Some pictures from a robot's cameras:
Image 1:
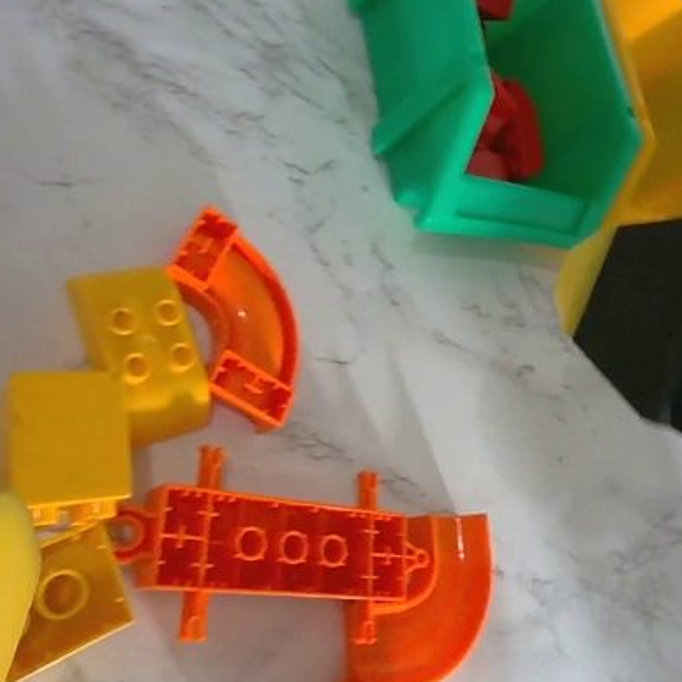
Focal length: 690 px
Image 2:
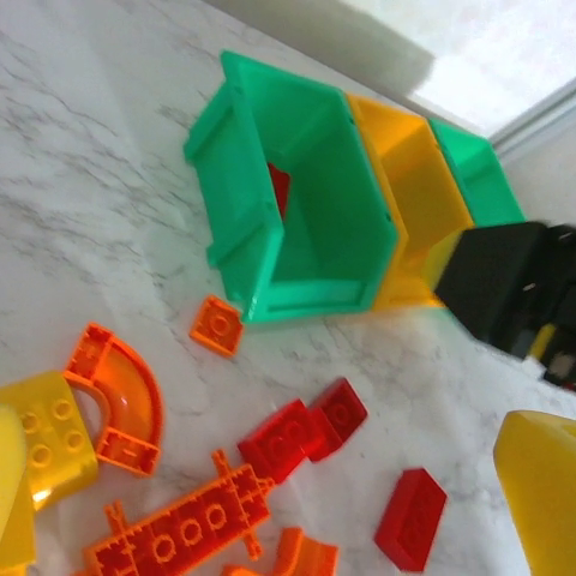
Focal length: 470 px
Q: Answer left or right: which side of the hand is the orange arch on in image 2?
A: Left
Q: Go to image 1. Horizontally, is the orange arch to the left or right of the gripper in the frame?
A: Left
